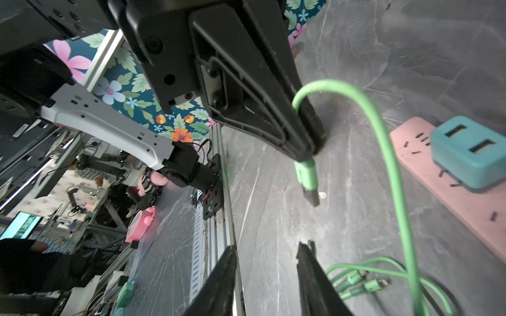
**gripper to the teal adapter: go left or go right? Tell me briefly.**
The teal adapter is positioned to the gripper's right.

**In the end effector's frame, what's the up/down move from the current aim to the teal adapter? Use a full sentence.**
The gripper's vertical error to the teal adapter, expressed in its own frame, is 1.4in up.

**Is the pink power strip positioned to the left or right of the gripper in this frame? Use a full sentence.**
The pink power strip is positioned to the gripper's right.

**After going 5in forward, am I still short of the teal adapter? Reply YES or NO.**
NO

